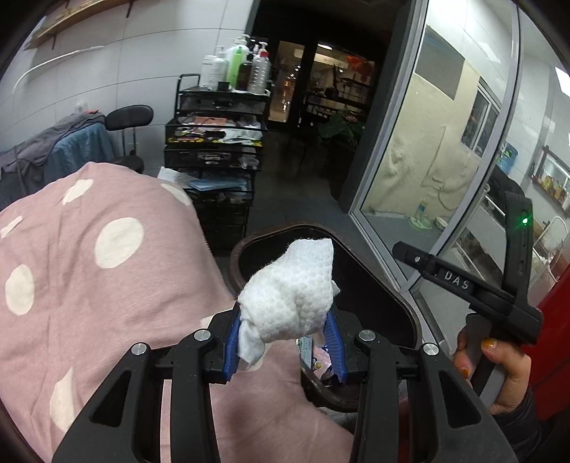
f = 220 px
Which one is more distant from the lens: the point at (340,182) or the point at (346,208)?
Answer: point at (340,182)
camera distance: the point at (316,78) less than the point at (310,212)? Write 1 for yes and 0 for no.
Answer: 0
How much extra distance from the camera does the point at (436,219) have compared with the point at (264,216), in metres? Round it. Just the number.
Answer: 0.5
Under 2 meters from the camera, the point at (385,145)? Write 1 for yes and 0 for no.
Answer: 1
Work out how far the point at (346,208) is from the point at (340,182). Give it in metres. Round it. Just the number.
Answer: 0.4
